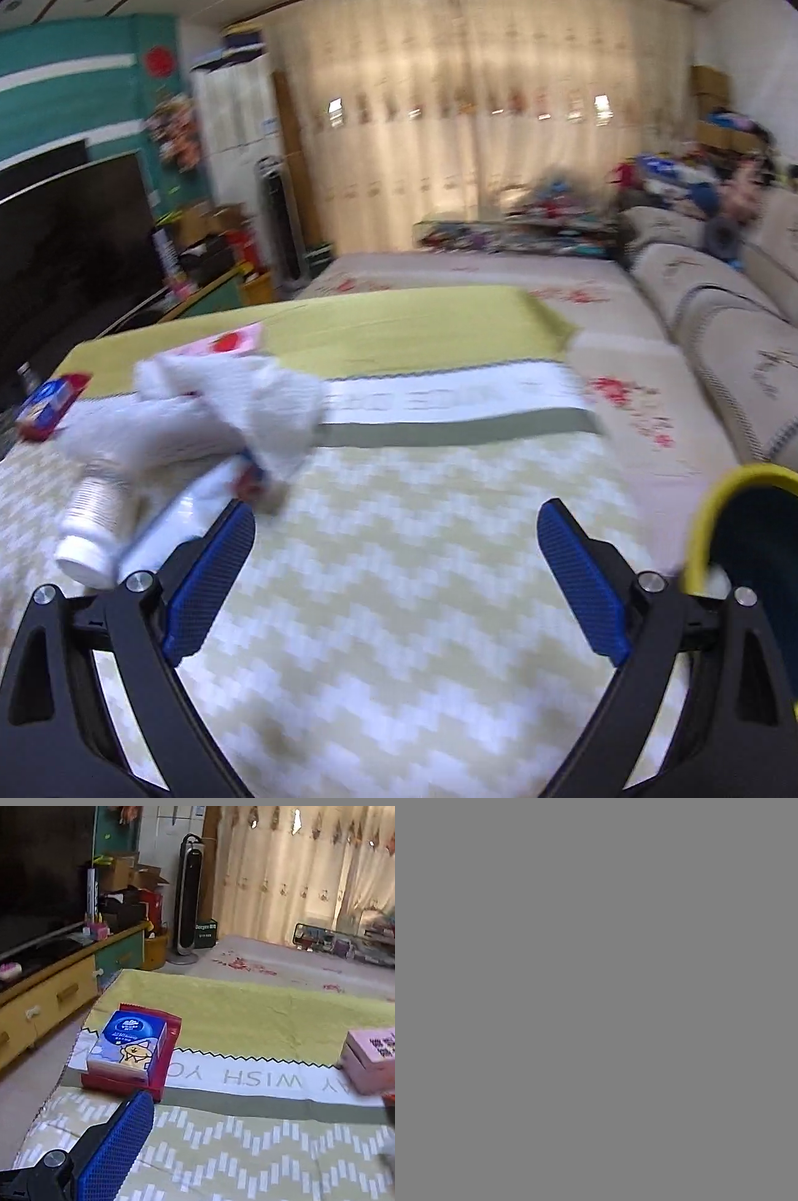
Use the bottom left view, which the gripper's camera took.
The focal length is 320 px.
Find the depth of the tissue pack at <128, 1045>.
25.4 cm, roughly.
Can you tell if the red box at <169, 1053> is closer to the camera than the surface at <22, 925>?
Yes
The surface at <159, 1004> is how far from the camera?
Depth: 34.5 cm.
